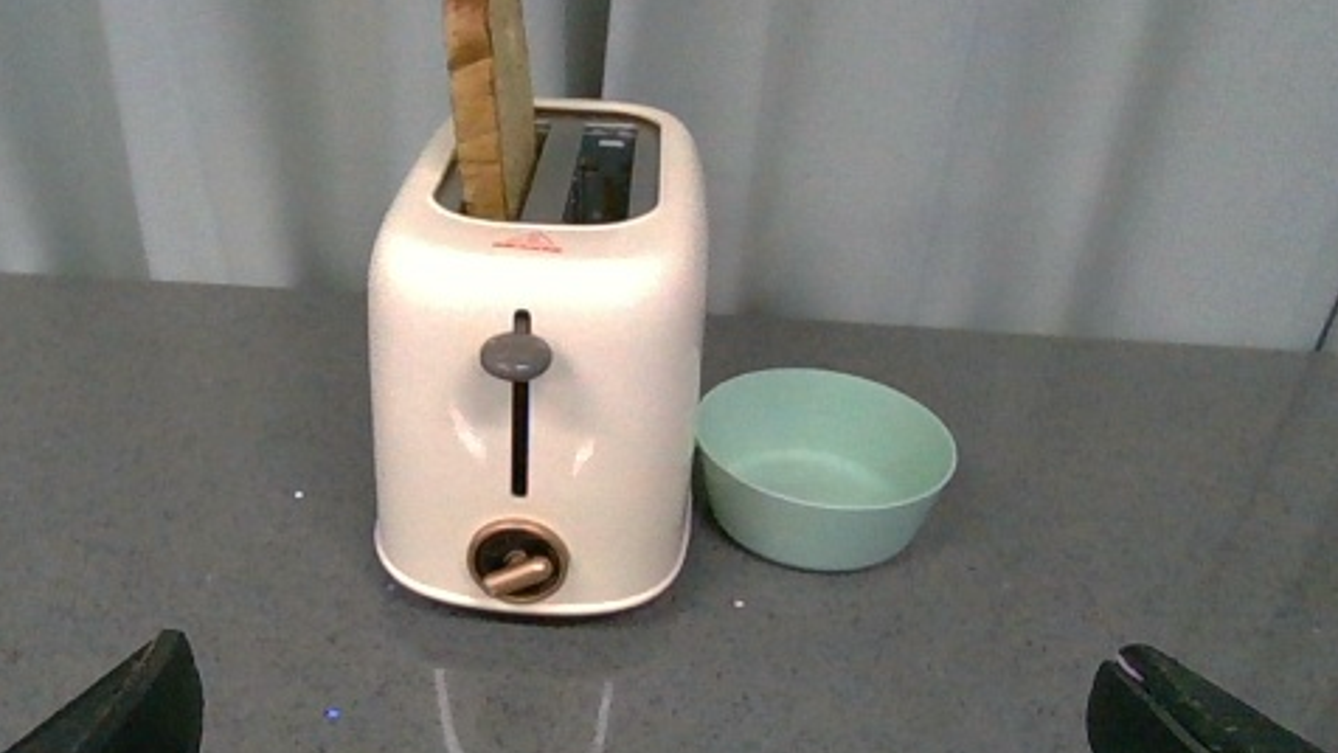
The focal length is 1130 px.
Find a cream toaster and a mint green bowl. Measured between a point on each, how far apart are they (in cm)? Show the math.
Cream toaster: at (532, 341), depth ≈ 37.3 cm
Mint green bowl: at (827, 467), depth ≈ 57.1 cm
Difference across the image ≈ 15.7 cm
Depth difference = 57.1 - 37.3 = 19.8 cm
Total distance = √(difference across the image² + depth difference²) = √(15.7² + 19.8²) = 25.3 cm
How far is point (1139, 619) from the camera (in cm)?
48.2
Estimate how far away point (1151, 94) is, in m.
0.65
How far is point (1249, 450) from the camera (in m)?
0.61
